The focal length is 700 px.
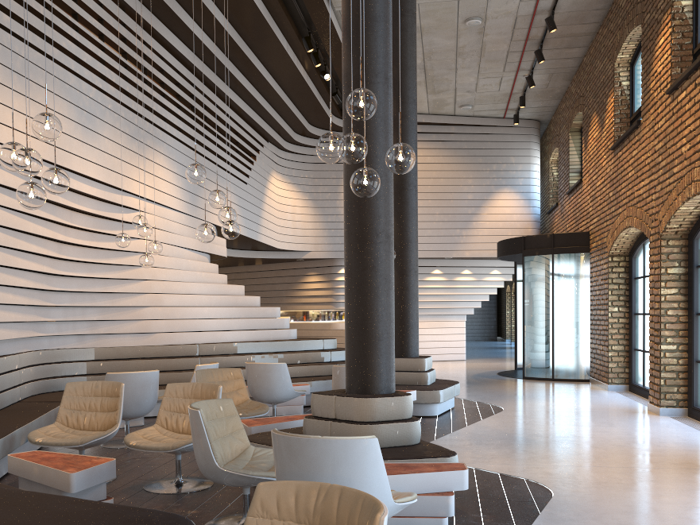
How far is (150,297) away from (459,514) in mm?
6207

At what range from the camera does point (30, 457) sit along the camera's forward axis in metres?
4.53

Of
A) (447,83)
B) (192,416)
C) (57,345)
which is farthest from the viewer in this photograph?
(447,83)

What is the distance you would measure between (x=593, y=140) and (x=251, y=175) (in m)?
6.57

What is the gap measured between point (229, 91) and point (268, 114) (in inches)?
74.2

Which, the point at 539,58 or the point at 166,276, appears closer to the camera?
the point at 166,276

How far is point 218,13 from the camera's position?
10552mm

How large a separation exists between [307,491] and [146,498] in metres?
3.12

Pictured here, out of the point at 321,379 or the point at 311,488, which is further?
the point at 321,379

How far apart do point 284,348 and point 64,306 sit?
129 inches

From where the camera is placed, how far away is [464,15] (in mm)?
11936

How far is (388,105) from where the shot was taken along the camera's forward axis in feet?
17.4

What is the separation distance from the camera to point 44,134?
4.12 meters

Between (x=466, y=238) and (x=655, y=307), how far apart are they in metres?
8.95

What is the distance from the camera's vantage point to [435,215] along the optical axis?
1776 cm

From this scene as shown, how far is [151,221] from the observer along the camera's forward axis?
31.4ft

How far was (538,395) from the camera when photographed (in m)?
10.9

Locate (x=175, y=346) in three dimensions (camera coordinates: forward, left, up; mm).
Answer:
(9590, 2427, -1167)

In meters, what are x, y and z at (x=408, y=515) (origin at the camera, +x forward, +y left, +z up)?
(3.93, -0.34, -1.46)

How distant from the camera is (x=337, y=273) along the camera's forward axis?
59.3ft

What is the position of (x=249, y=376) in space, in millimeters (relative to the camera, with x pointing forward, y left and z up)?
(7990, 1159, -1313)

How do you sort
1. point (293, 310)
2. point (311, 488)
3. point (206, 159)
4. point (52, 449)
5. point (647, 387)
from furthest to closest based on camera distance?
point (293, 310), point (206, 159), point (647, 387), point (52, 449), point (311, 488)

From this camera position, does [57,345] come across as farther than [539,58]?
No
